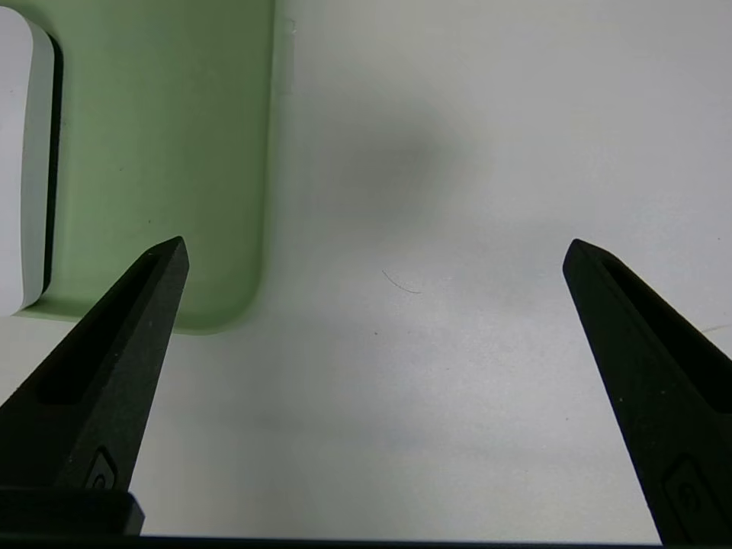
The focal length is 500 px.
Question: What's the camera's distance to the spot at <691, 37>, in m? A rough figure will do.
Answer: 0.22

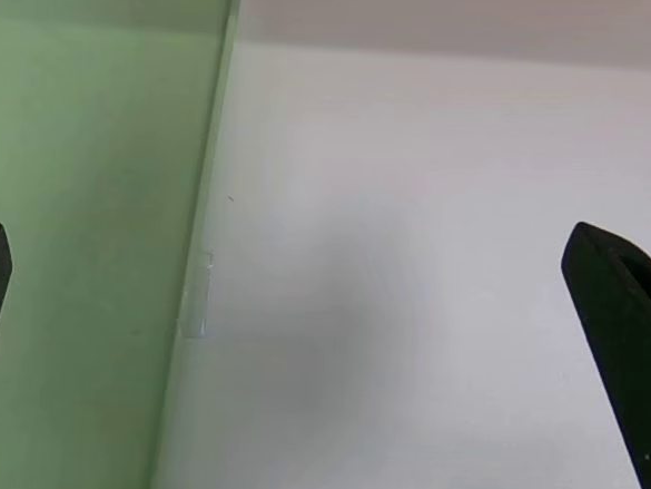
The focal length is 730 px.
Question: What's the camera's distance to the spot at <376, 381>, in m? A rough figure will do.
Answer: 0.25

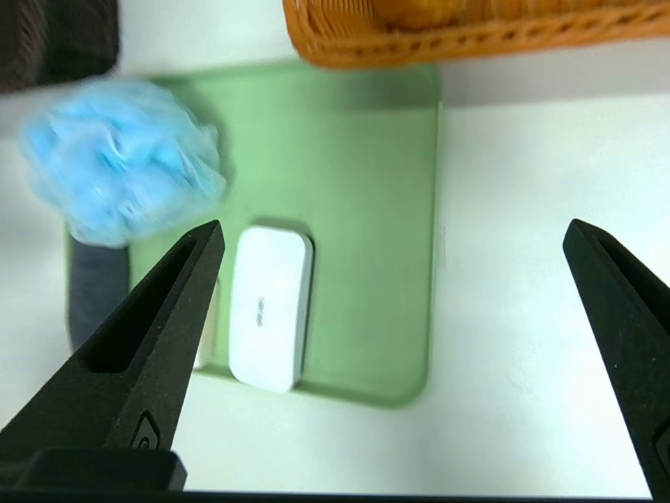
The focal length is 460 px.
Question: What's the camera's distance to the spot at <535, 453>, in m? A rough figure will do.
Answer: 0.31

